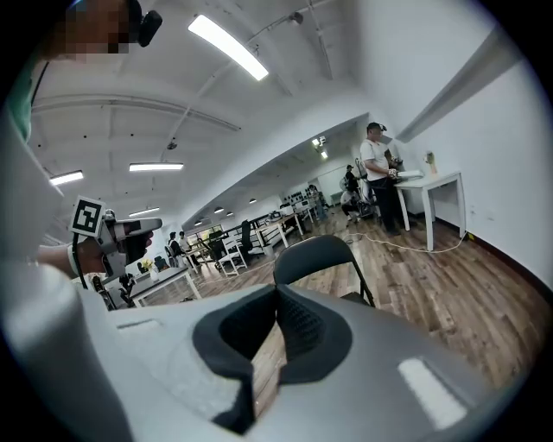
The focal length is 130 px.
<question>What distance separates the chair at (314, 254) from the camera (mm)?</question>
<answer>about 700 millimetres</answer>
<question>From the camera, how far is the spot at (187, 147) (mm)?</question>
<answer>about 3015 millimetres</answer>
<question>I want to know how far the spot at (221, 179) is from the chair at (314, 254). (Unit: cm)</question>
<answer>about 401.8 centimetres</answer>
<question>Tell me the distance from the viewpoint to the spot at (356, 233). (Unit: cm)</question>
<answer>about 251.8 centimetres</answer>
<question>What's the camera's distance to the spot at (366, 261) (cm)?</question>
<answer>about 150.2 centimetres</answer>
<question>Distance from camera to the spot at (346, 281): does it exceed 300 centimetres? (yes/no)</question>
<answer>no</answer>
